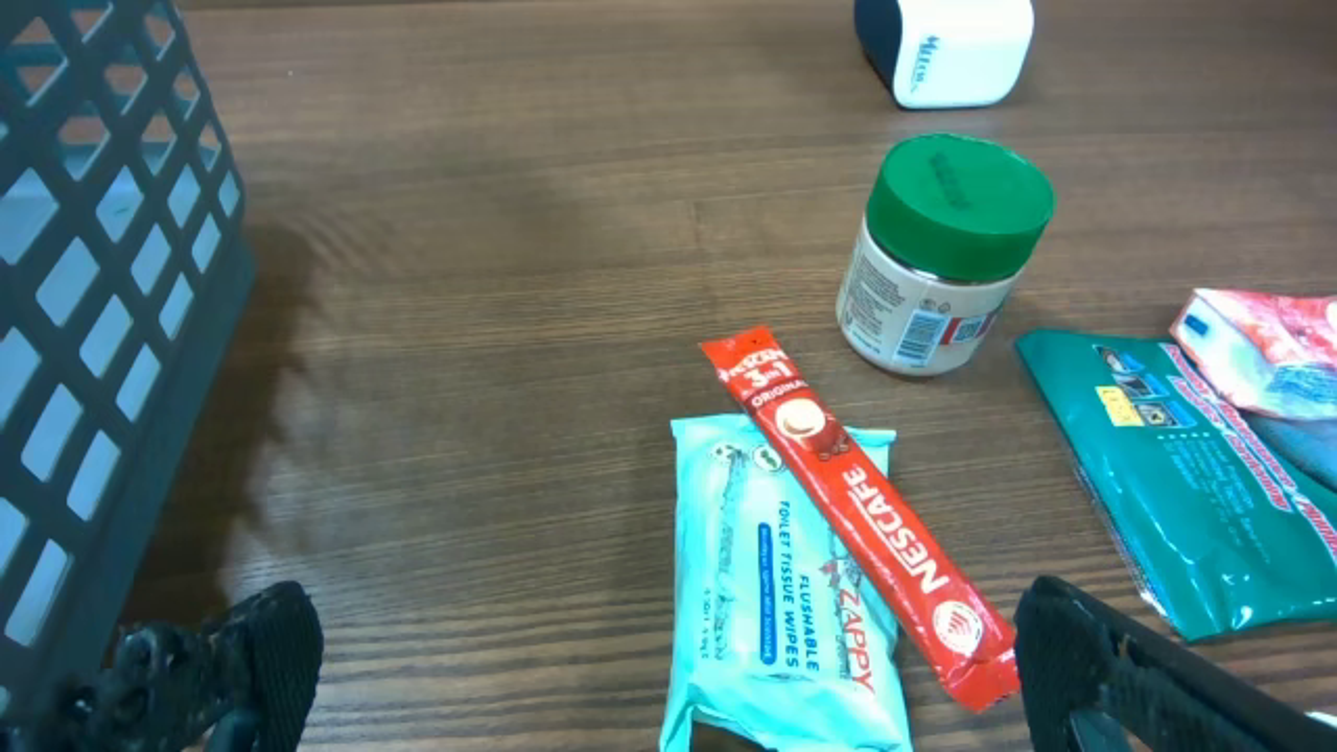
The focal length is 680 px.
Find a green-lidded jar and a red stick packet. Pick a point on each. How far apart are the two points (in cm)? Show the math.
Green-lidded jar: pixel (957, 212), depth ≈ 24.7 cm
Red stick packet: pixel (957, 629), depth ≈ 19.9 cm
Offset across the image ≈ 13.7 cm
Depth offset = 24.7 - 19.9 = 4.8 cm
Distance = √(offset across the image² + depth offset²) = √(13.7² + 4.8²) = 14.5 cm
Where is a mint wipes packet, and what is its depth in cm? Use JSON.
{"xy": [1218, 514], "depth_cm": 24.6}
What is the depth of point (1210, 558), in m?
0.236
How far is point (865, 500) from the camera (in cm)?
22.5
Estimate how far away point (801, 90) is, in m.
0.465
